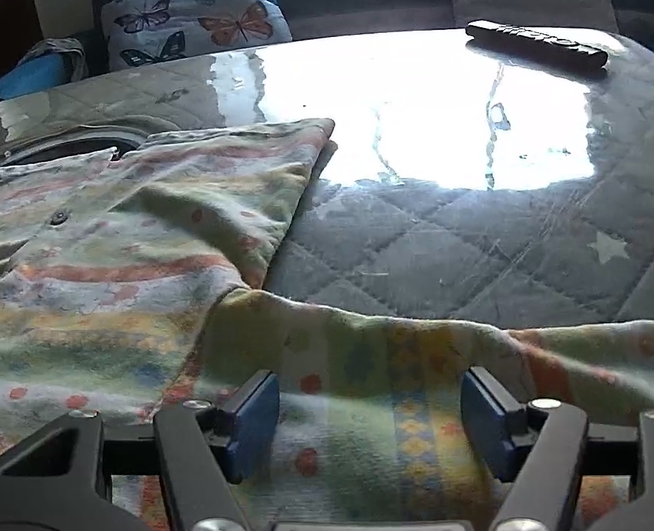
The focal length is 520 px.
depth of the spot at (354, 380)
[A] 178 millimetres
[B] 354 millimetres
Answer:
A
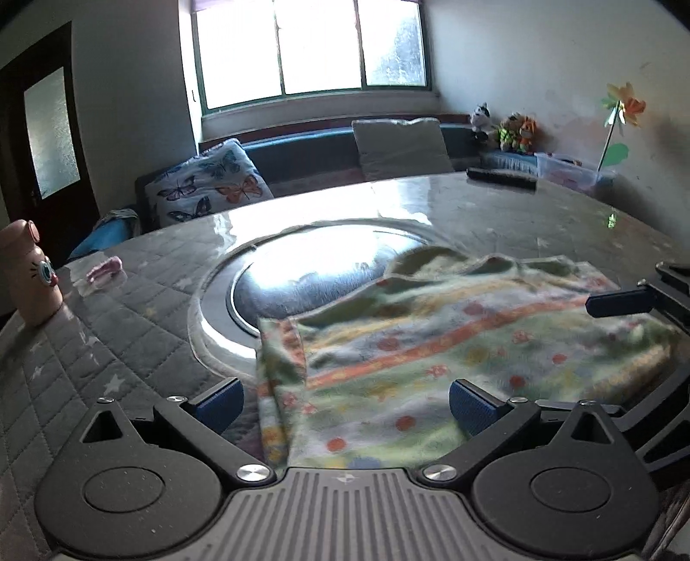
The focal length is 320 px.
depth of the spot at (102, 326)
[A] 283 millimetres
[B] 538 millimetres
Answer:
A
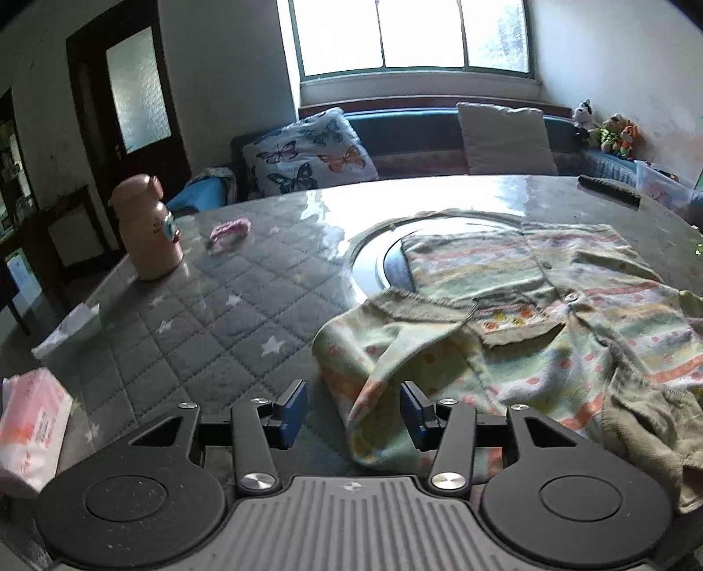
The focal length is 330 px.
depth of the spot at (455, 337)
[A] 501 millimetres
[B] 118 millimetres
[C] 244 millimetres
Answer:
C
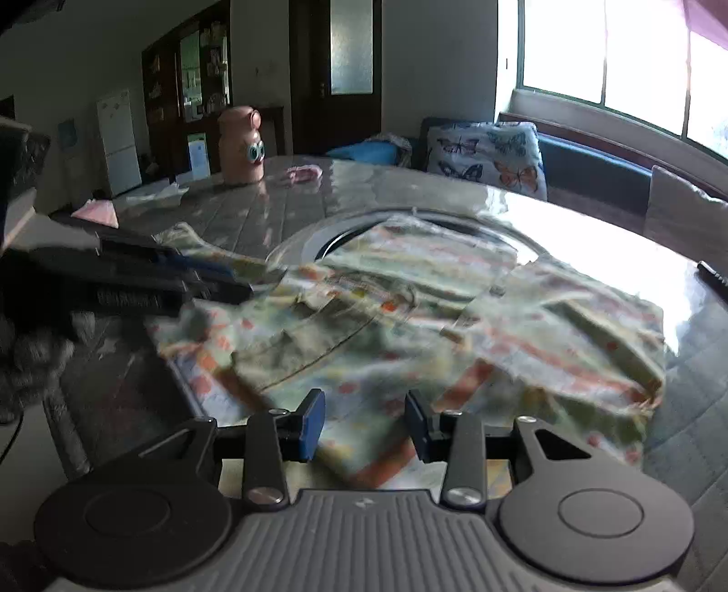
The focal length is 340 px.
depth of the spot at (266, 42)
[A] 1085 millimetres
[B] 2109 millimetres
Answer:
B
